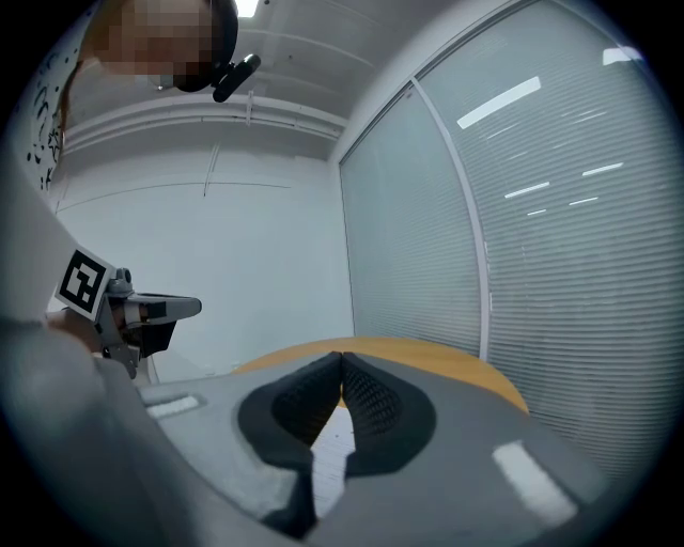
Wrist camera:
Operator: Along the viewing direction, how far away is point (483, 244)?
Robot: about 1.8 ft
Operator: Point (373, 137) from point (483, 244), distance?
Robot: about 4.1 ft
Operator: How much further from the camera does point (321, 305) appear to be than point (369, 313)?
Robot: about 1.1 ft
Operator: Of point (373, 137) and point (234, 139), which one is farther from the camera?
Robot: point (234, 139)
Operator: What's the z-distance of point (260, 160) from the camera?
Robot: about 5.0 ft
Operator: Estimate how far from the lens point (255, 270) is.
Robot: about 4.6 ft
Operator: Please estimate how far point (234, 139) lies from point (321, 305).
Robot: about 7.4 ft
